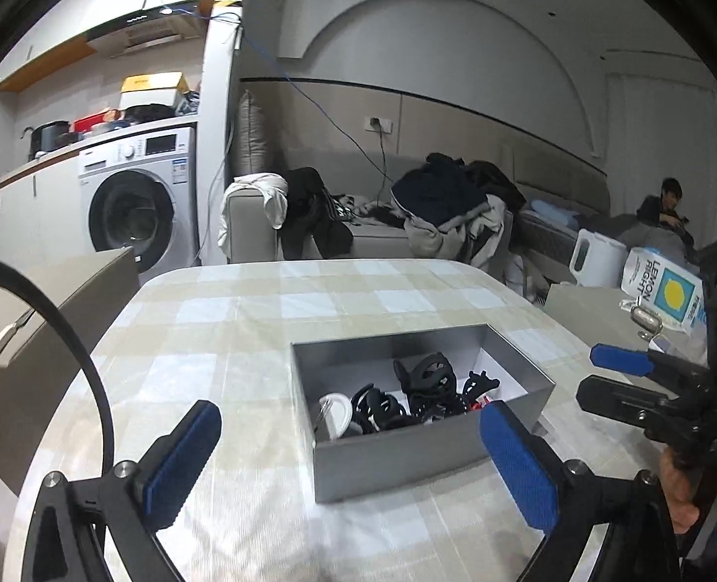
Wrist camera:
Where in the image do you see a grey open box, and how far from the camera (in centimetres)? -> <399, 462>, 16.0cm
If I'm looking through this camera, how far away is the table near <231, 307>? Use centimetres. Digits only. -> 39.8
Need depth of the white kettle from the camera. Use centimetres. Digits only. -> 76.9
